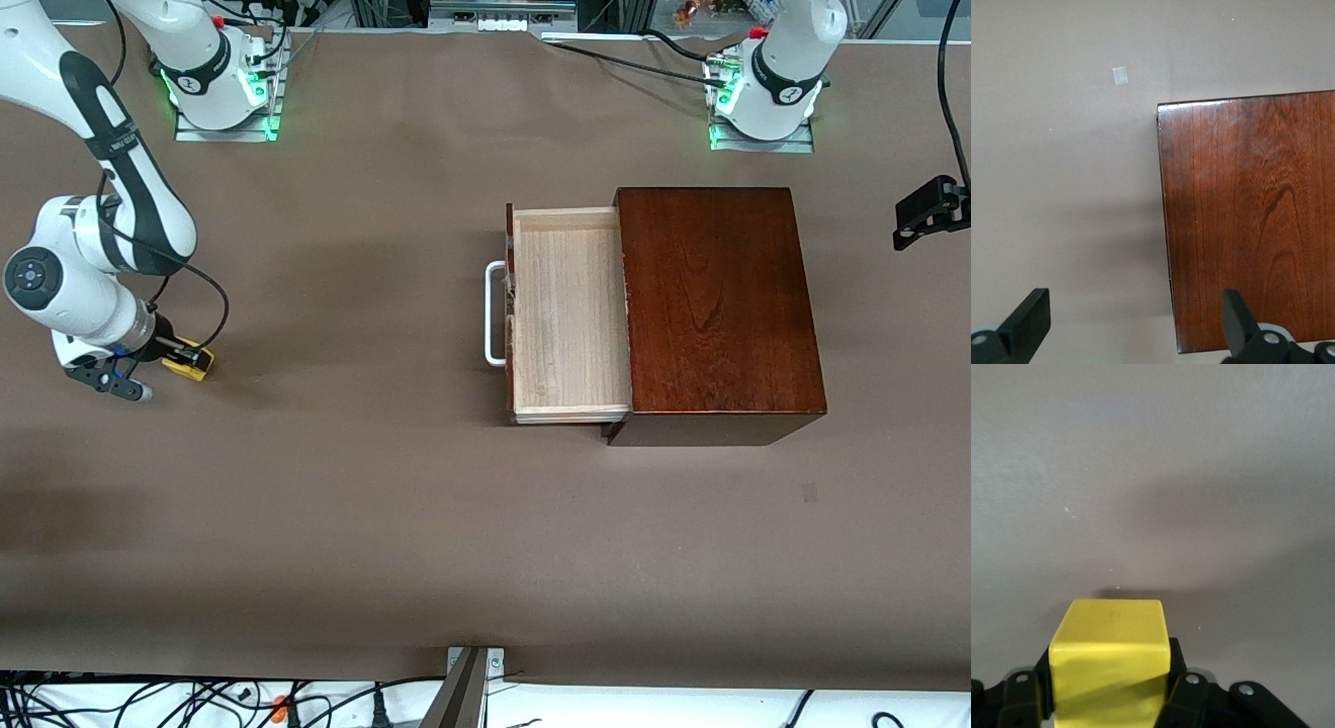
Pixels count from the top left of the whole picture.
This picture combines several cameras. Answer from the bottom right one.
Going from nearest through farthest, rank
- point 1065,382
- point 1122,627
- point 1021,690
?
1. point 1021,690
2. point 1122,627
3. point 1065,382

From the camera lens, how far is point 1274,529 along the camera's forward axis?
0.18m

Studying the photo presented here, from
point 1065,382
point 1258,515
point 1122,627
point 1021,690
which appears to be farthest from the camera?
point 1258,515

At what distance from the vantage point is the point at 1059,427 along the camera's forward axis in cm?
16.2

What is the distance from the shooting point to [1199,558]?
0.18 m

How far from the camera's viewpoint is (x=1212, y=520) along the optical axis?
17.7cm

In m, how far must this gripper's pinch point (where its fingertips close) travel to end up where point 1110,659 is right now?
0.04

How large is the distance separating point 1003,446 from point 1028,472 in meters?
0.02

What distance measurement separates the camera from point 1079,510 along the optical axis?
6.78 inches

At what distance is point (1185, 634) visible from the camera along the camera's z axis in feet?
0.63

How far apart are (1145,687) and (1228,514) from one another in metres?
0.11

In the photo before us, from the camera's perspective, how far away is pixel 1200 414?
164mm

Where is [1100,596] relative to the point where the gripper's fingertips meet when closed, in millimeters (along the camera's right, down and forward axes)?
(-13, -28, 22)

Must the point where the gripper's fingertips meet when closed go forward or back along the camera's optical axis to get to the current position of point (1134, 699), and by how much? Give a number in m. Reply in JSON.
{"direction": "back", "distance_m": 0.037}

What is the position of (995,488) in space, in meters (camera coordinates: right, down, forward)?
(-0.093, -0.034, 0.167)

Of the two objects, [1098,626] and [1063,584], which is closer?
[1098,626]

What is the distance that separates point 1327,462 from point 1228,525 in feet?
0.21

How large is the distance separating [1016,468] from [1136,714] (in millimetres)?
144

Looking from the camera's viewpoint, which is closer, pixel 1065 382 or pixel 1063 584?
pixel 1065 382

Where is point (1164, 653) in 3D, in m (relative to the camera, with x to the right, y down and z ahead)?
(0.005, 0.045, 0.122)

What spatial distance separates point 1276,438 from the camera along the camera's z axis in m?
0.17

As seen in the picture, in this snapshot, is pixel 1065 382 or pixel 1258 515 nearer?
pixel 1065 382

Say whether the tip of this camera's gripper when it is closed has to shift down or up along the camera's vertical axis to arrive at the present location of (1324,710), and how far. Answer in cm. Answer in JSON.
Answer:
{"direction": "down", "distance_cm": 5.4}

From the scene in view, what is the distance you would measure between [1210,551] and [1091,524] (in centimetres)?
7.4

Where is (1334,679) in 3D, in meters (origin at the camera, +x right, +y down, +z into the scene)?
(0.123, 0.091, 0.204)

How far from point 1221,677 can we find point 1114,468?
0.504 ft

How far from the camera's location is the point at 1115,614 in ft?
0.50
